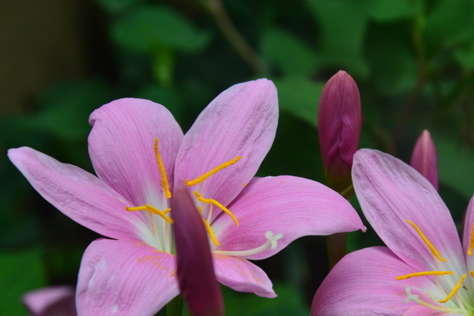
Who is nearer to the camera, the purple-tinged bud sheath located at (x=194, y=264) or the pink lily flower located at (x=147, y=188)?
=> purple-tinged bud sheath
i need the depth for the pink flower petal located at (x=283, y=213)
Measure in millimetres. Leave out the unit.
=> 190
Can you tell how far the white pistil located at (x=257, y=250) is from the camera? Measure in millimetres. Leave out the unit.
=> 185
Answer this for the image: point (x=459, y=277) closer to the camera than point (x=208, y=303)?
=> no
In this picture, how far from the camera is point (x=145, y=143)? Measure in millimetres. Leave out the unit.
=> 202
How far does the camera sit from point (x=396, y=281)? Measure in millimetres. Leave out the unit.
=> 197
